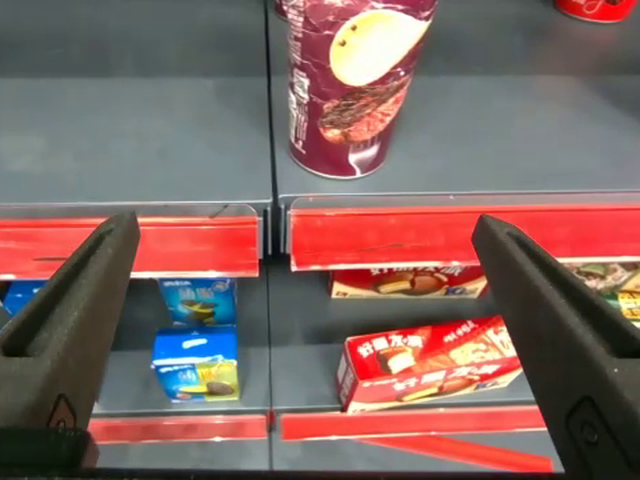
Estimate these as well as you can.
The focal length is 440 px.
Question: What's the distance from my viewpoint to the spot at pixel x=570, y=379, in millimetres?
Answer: Depth: 89 millimetres.

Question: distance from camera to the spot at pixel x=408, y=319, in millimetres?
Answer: Its depth is about 672 millimetres.

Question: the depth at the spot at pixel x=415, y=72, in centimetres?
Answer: Depth: 35 centimetres.

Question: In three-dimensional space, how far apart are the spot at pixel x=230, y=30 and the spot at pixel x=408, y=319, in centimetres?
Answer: Approximately 47 centimetres.

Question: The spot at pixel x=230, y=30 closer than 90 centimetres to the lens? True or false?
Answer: True.

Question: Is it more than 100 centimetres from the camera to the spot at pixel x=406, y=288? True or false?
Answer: False.

